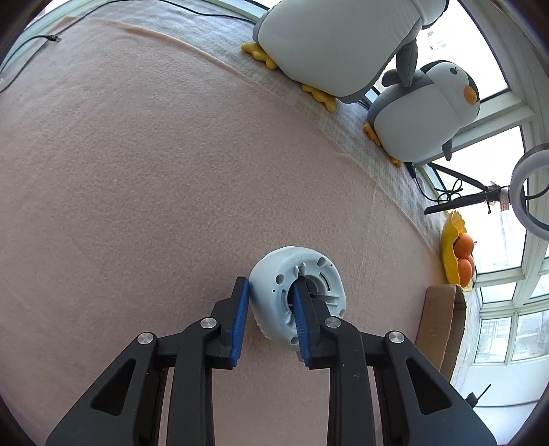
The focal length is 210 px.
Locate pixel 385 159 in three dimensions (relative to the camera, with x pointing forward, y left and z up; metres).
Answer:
(0.294, -0.186, 0.111)

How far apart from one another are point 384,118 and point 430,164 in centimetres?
21.5

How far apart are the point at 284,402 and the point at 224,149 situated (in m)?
0.22

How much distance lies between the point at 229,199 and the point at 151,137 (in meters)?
0.08

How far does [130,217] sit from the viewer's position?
0.384 ft

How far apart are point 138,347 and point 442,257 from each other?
21.36 inches

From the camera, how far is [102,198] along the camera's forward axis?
10.8cm

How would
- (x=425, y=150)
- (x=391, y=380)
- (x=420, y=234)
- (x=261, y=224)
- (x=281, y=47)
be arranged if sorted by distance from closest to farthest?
(x=391, y=380) < (x=261, y=224) < (x=281, y=47) < (x=425, y=150) < (x=420, y=234)

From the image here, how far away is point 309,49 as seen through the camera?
0.17m

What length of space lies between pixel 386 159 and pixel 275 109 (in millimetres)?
211

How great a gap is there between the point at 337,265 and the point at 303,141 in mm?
130

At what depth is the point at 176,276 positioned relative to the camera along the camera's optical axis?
0.12 m

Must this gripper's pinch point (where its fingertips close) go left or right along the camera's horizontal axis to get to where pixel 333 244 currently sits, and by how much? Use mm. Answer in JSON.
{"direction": "right", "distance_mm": 60}

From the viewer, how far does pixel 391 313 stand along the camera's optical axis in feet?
0.74

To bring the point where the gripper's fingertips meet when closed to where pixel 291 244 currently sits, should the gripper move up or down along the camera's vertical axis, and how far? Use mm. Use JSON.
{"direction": "up", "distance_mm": 22}

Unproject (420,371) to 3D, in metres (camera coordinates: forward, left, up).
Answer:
(0.046, -0.052, -0.050)

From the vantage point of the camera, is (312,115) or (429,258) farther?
(429,258)

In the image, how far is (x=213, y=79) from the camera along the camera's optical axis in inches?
6.65

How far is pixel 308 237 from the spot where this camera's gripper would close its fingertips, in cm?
6.7

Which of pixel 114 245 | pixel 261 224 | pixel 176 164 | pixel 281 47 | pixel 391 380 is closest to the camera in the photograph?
pixel 391 380

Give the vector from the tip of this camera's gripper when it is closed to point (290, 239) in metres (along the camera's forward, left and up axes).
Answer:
(0.042, -0.016, 0.026)

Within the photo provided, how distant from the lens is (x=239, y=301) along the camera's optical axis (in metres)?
0.09

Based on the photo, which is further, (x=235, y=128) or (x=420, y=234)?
(x=420, y=234)

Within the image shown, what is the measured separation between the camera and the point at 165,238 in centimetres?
12.7

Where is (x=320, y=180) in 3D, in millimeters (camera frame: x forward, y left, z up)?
(204, -50, 47)

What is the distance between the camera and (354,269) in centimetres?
20.3
